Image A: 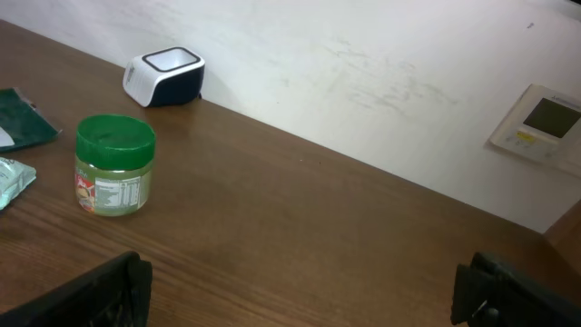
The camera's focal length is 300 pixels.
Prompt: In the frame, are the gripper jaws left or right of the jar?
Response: right

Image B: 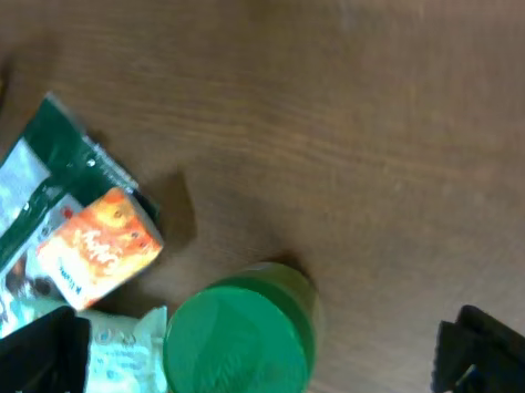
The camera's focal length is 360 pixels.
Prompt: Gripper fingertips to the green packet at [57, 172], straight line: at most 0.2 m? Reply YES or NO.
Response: NO

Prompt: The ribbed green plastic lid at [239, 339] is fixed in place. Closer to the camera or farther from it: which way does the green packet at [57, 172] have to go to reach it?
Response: closer

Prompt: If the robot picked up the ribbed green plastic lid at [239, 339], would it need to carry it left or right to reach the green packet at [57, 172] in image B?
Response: left

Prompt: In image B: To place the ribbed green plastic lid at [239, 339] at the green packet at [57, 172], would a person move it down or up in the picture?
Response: up

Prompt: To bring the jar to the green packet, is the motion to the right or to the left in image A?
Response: left

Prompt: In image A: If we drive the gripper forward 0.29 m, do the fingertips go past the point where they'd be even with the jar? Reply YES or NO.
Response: YES

